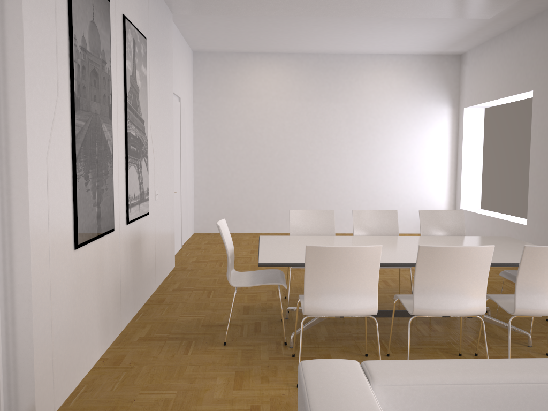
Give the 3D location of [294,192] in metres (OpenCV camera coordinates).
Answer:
(0.39, -0.06, 9.34)

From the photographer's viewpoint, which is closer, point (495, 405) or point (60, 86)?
point (495, 405)

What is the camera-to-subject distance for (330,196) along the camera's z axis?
9.35m

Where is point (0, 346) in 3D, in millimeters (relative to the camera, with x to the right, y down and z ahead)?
(-1361, 751, 2360)

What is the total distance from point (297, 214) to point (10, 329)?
3.02 m

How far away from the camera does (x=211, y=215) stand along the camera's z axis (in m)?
9.32

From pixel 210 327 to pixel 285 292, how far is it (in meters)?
1.10

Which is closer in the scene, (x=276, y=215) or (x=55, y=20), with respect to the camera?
(x=55, y=20)

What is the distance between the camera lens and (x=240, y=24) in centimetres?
722

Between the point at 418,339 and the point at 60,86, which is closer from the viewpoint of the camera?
the point at 60,86

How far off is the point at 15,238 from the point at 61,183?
0.48 meters

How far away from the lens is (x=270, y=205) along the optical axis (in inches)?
368

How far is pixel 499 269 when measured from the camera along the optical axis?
249 inches

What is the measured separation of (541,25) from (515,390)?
6.71 meters

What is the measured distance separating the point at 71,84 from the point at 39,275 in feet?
3.83

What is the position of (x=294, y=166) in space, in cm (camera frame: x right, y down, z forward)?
(39, -57, 929)

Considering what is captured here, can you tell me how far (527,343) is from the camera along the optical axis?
377cm

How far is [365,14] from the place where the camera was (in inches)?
240

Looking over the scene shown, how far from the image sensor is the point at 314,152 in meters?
9.28

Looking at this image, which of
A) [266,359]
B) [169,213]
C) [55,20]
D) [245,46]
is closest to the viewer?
[55,20]

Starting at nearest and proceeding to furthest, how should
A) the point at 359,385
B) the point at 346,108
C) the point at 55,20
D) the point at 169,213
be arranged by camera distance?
the point at 359,385, the point at 55,20, the point at 169,213, the point at 346,108

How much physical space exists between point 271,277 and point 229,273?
0.39m

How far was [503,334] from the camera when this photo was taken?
3.98m
